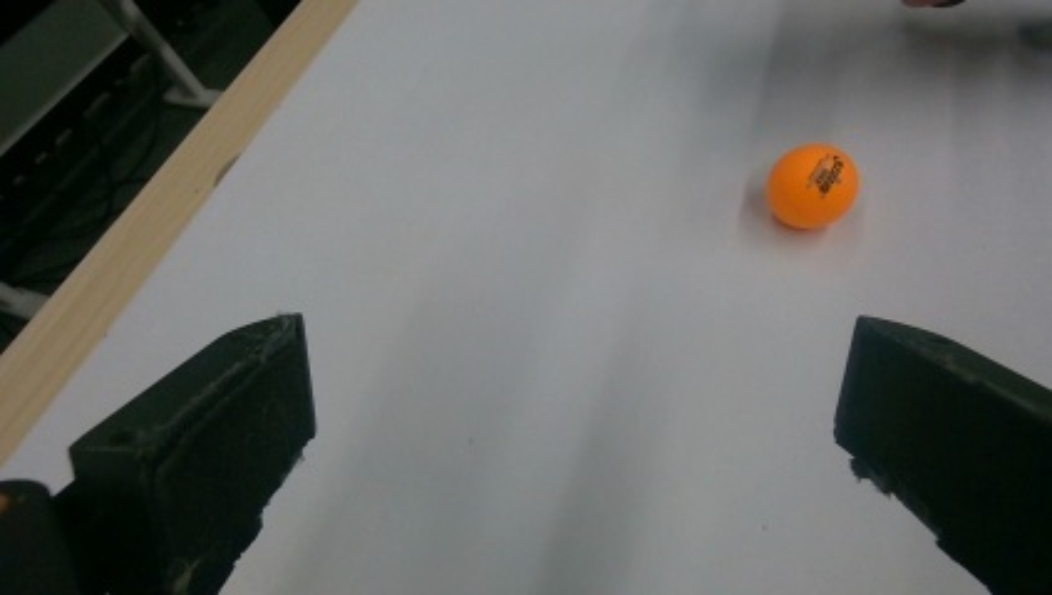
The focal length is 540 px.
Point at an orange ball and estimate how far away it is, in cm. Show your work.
Position in the image: (812, 182)
Opposite edges: (812, 145), (812, 226)
Apparent span = 226 - 145 = 81 px
Actual span ≈ 3.8 cm
Depth = focal length * actual span / apparent span = 540 * 3.8 / 81 = 25.3 cm
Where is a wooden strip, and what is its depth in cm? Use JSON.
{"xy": [60, 338], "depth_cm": 35.5}
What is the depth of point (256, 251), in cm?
33.8
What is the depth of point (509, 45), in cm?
39.9
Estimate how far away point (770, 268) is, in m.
0.266
